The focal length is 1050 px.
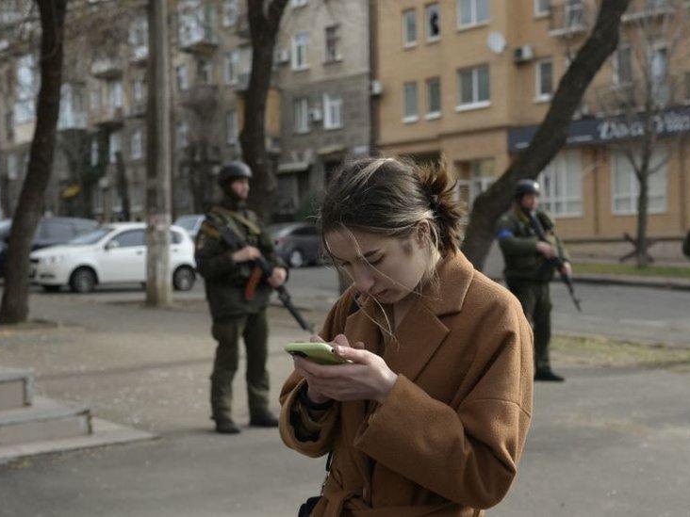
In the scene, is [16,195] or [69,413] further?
[16,195]

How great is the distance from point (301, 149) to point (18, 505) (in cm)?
4178

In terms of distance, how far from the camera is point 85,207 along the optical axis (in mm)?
61059

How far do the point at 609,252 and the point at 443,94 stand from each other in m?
9.81

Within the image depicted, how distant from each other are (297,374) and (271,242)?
18.2ft

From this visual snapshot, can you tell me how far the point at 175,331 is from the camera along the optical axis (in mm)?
14676

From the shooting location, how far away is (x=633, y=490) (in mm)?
5864

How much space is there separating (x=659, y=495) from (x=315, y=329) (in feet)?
29.0

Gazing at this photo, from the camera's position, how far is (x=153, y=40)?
1826cm

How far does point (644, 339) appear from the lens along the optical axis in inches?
524

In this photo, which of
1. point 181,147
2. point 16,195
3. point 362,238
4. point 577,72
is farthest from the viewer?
point 16,195

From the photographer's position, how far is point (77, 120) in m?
63.0

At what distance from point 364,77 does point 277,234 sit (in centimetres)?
1271

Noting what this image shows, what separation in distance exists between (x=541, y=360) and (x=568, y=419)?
75.8 inches

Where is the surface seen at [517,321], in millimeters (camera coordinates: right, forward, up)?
(397, 2407, -145)

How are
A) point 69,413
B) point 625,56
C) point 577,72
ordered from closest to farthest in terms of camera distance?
point 69,413 → point 577,72 → point 625,56

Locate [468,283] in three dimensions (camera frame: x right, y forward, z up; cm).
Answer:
(29, 245, -6)

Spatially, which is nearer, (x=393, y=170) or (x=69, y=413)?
(x=393, y=170)

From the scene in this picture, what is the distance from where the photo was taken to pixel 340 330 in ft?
9.05

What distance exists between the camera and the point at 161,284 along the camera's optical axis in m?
18.5

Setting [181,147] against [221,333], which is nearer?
[221,333]

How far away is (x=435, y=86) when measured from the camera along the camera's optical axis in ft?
136

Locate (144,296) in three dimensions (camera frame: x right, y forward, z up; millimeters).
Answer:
(-4236, 22211, -797)
